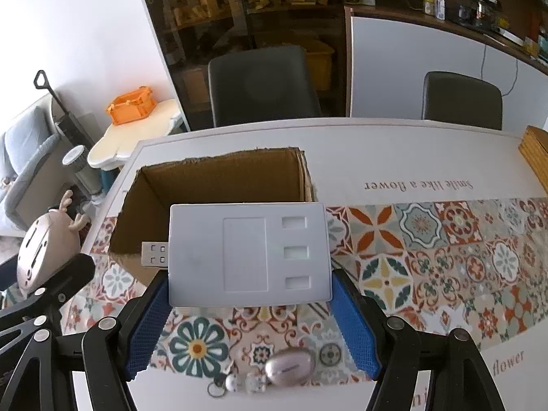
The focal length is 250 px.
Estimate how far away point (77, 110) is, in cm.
155.5
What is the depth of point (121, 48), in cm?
120.8
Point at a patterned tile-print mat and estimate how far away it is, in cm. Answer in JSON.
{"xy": [450, 254], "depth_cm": 31.6}
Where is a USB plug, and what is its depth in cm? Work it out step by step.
Pixel: (154, 254)
Edges: (154, 267), (155, 241)
Span in pixels = √((155 − 154)² + (267 − 241)²) = 26 px
Physical span ≈ 1.2 cm
Distance = focal length × physical span / span in pixels = 250 × 1.2 / 26 = 11.5 cm
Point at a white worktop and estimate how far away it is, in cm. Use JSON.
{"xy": [429, 157], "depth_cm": 46.3}
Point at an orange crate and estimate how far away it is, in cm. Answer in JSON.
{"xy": [132, 105], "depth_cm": 130.7}
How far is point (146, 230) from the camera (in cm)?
34.2
